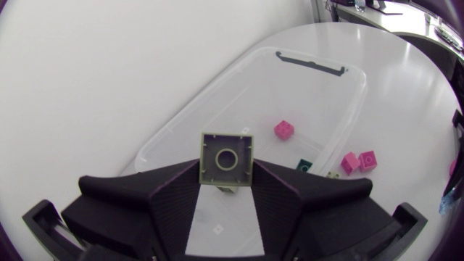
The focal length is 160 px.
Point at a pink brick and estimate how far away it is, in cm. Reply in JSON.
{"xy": [284, 129], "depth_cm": 32.5}
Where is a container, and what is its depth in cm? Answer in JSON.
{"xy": [319, 66], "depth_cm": 20.5}
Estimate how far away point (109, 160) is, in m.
0.430
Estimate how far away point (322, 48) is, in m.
0.497
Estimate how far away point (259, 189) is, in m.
0.079
